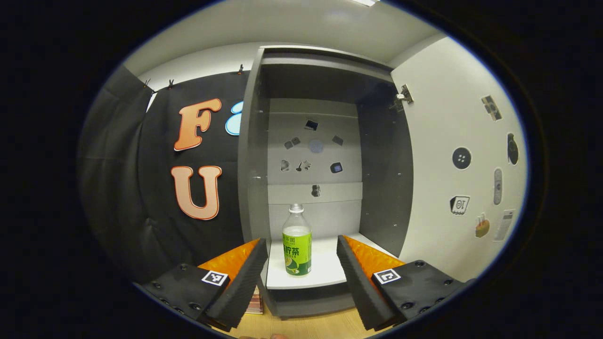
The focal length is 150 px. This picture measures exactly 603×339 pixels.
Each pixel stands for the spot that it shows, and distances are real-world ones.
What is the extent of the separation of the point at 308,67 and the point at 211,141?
2.025 ft

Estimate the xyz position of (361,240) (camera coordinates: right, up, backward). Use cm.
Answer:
(23.0, -29.8, -48.1)

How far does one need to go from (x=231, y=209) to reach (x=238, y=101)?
0.665 metres

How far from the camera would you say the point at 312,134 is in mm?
565

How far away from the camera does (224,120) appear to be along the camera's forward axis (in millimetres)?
694

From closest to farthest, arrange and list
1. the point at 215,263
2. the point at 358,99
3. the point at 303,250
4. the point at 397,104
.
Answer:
the point at 215,263 → the point at 303,250 → the point at 397,104 → the point at 358,99

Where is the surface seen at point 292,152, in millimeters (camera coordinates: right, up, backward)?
(-31, 78, -549)

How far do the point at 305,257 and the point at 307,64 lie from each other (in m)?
0.526

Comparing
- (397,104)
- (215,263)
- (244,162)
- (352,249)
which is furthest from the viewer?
(397,104)

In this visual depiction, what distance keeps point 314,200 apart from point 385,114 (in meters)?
0.418

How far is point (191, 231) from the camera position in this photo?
23.80 inches

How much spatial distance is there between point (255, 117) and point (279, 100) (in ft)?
1.151

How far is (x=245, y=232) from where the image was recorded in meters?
0.218

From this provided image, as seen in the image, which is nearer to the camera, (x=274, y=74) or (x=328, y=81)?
(x=274, y=74)

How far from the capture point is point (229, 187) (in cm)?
65.8

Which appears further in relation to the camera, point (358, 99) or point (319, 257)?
point (358, 99)

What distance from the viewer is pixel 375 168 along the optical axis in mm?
480

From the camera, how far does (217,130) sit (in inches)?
26.77

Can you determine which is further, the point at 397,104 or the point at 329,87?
the point at 329,87

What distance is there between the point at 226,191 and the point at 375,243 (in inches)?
26.94

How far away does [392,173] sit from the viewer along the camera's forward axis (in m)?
0.393

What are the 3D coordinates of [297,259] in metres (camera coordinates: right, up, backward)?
(-0.007, -0.227, -0.285)

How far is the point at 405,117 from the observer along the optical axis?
318mm
